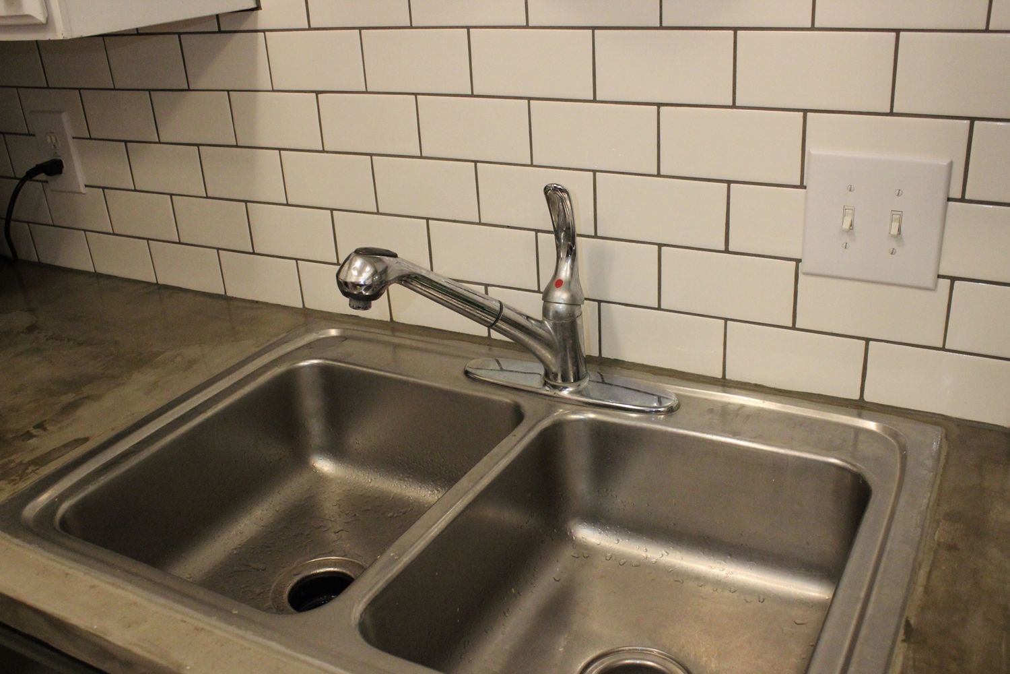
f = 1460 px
Prompt: Between the electrical outlet and the subway tile at column 894, row 137, which is further from where the shot was taken?
Response: the electrical outlet

Prompt: What's the distance from my viewpoint to the faucet handle (metres)?
Response: 1.48 meters

Prompt: Depth ordering question: the faucet base plate at column 579, row 392 in front of point column 903, row 528 relative to the camera? Reply YES or NO.
Response: NO

Prompt: Along the viewing direction, how far away is the chrome faucet (metres)?
Response: 1.51 meters

Prompt: Tell me how far it is between the electrical outlet at column 58, row 149 and the white light switch plate at column 874, row 216. (Unit: metres)
Response: 1.09 meters

Prompt: Camera-to-white light switch plate at column 874, row 216 range (metres)?
Response: 1.40 meters

Prompt: Camera distance of point column 500, row 182 (metres)?
Response: 1.58 meters

Prompt: What distance separates point column 500, row 182 from the subway tile at column 894, row 137 (metres)?
Response: 0.43 meters

